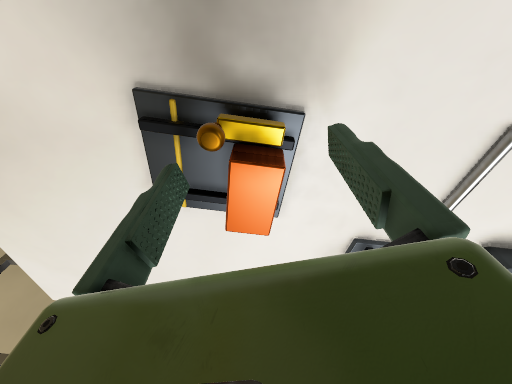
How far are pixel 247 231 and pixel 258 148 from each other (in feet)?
0.24

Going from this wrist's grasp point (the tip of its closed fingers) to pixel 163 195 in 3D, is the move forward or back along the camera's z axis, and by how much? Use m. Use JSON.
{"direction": "back", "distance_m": 0.024}

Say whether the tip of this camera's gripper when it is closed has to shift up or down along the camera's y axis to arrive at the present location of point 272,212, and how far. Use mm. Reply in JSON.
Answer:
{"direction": "down", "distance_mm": 40}

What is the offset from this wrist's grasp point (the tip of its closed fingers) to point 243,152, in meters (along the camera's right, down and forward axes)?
(-0.007, -0.006, 0.005)

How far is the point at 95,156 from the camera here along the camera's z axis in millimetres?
205

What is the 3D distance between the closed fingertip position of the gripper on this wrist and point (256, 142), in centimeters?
1.6

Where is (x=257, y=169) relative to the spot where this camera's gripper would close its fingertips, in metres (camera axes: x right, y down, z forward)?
(0.004, 0.008, -0.004)

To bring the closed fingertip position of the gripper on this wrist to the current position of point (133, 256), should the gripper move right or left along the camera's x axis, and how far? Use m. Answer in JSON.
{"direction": "left", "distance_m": 0.054}

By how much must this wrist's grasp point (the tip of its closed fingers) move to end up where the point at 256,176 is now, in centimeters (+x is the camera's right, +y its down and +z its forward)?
(0.3, 1.2, 0.0)

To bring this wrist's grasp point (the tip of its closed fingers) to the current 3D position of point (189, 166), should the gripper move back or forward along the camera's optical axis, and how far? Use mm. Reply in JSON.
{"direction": "forward", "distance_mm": 55}

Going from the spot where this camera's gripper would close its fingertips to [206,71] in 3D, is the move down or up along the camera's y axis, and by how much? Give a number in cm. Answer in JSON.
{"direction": "up", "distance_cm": 6.9}

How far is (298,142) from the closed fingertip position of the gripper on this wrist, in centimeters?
6.5

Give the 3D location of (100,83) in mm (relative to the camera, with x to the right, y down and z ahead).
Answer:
(-126, -88, 164)

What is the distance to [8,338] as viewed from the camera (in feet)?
3.01

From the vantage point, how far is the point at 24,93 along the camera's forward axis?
171 millimetres

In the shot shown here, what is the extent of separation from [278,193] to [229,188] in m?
0.04

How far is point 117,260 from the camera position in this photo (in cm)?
8.5

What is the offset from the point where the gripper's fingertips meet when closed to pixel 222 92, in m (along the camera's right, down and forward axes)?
(-0.025, -0.057, 0.021)

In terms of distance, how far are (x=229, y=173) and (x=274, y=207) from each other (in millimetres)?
45

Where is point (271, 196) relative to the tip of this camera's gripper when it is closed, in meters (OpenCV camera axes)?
(0.014, 0.027, 0.010)
